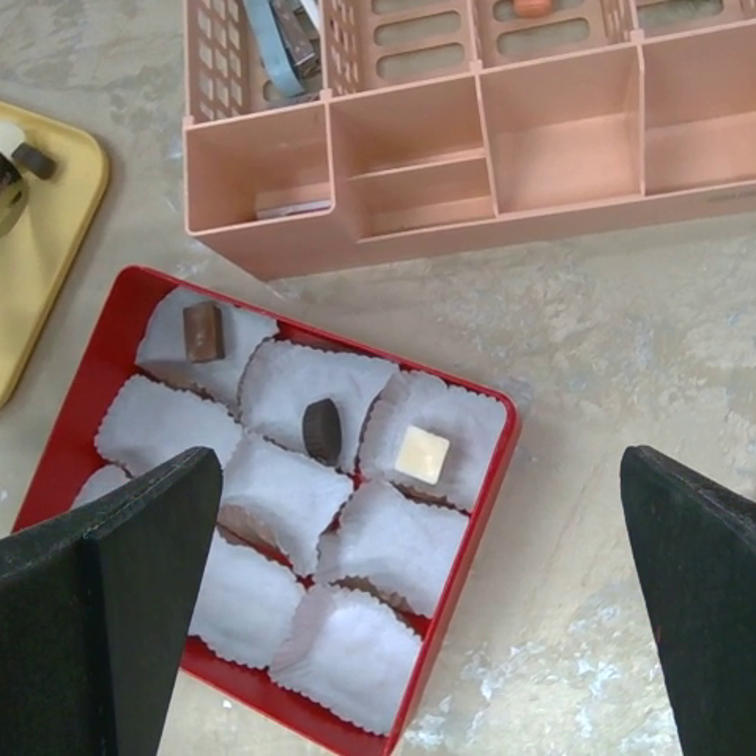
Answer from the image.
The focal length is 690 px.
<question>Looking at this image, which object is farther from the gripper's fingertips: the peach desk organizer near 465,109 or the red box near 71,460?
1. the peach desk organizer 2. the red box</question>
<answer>2</answer>
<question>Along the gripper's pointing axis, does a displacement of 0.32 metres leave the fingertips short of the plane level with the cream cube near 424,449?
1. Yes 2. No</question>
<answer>2</answer>
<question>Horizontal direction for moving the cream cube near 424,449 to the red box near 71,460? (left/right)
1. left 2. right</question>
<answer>1</answer>
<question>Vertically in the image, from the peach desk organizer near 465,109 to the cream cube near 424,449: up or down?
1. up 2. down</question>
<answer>2</answer>
